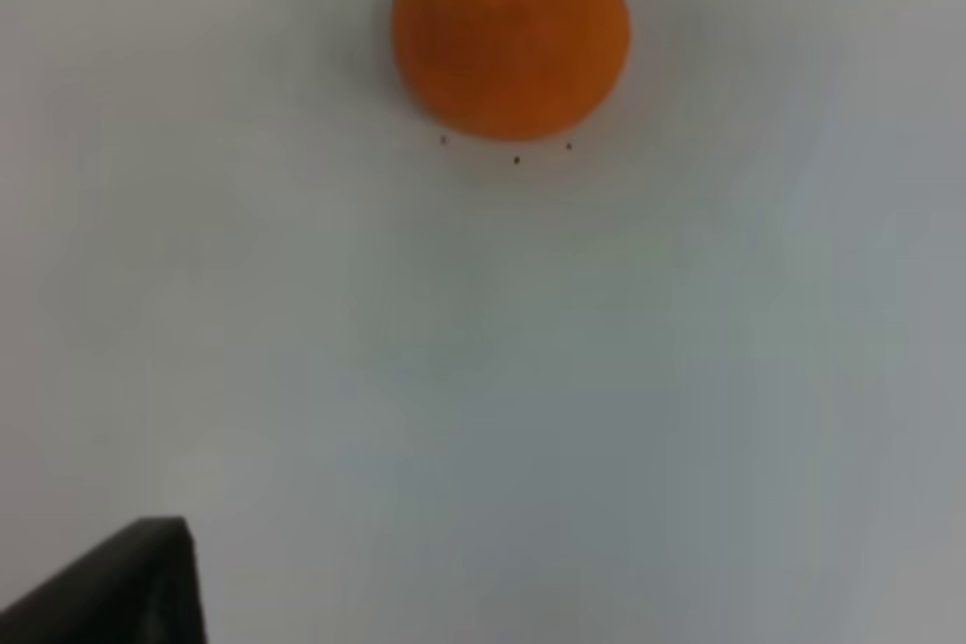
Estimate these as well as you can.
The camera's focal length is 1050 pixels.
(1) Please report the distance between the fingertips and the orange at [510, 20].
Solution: approx. 263 millimeters
